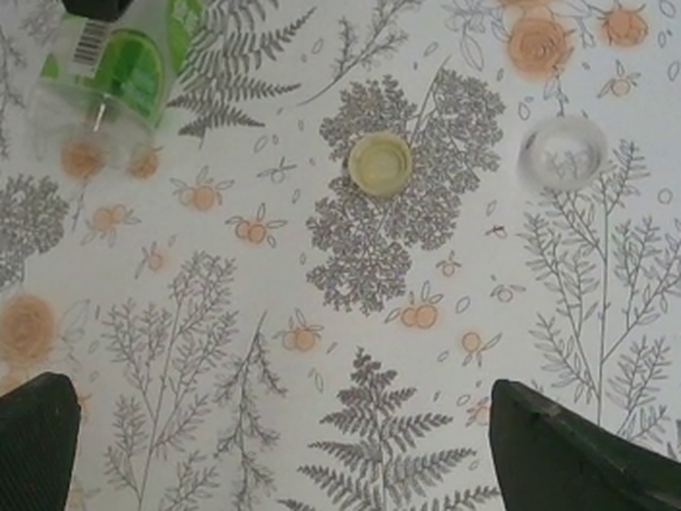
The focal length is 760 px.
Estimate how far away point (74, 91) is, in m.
0.378
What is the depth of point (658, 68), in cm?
34.6
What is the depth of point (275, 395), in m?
0.376
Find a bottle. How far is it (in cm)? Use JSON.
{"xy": [107, 82], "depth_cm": 37.0}
